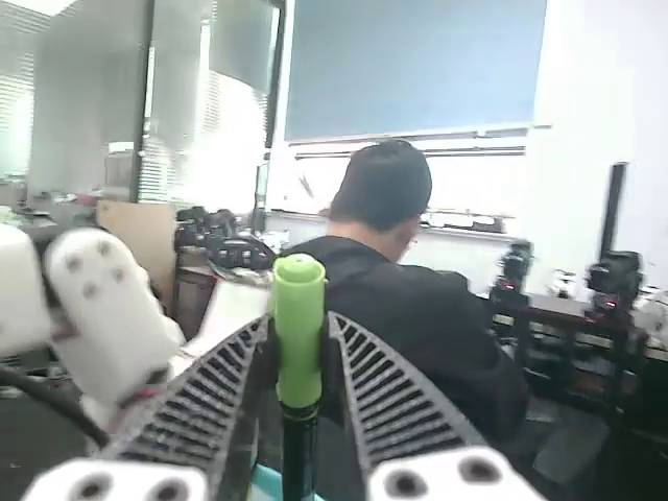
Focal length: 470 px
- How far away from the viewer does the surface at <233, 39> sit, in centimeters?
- about 344.2 cm
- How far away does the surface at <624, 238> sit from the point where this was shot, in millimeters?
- about 2146 mm
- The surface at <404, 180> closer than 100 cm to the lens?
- yes
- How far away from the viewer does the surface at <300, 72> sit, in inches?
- about 139.0 in
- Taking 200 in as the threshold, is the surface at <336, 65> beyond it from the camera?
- no
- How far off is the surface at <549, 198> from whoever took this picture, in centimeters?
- about 237.8 cm
